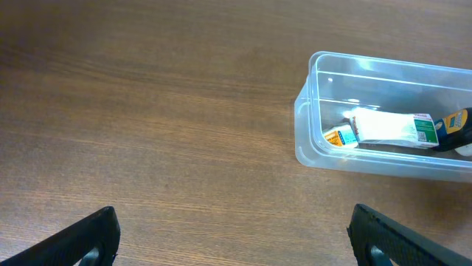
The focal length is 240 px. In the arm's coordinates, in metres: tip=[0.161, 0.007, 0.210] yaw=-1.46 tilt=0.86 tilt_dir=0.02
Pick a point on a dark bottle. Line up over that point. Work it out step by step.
Dark bottle: at (453, 126)
Going straight down, the gripper lands at: (217, 229)
Gap right in the image ≈ 0.331 m
Gap up in the image ≈ 0.137 m
Image right, in the arm's axes = (cos(yaw), sin(yaw)) = (cos(-1.46), sin(-1.46)) = (0.111, -0.994)
Image up, in the arm's axes = (-sin(yaw), cos(yaw)) = (0.994, 0.111)
Move = gap right × image right + gap up × image up = 0.331 × (0.111, -0.994) + 0.137 × (0.994, 0.111) = (0.173, -0.314) m
New position = tip + move = (0.161, 0.007) + (0.173, -0.314) = (0.334, -0.307) m
Distance to move = √(0.173² + (-0.314)²) = 0.359 m
Lined up to begin with (within 0.02 m)? 0.359 ≥ 0.02, so no
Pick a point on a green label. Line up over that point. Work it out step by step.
Green label: at (425, 125)
Going straight down, the gripper lands at: (217, 229)
Gap right in the image ≈ 0.305 m
Gap up in the image ≈ 0.145 m
Image right, in the arm's axes = (cos(yaw), sin(yaw)) = (cos(-1.46), sin(-1.46)) = (0.111, -0.994)
Image up, in the arm's axes = (-sin(yaw), cos(yaw)) = (0.994, 0.111)
Move = gap right × image right + gap up × image up = 0.305 × (0.111, -0.994) + 0.145 × (0.994, 0.111) = (0.178, -0.287) m
New position = tip + move = (0.161, 0.007) + (0.178, -0.287) = (0.339, -0.280) m
Distance to move = √(0.178² + (-0.287)²) = 0.338 m
Lined up to begin with (within 0.02 m)? 0.338 ≥ 0.02, so no
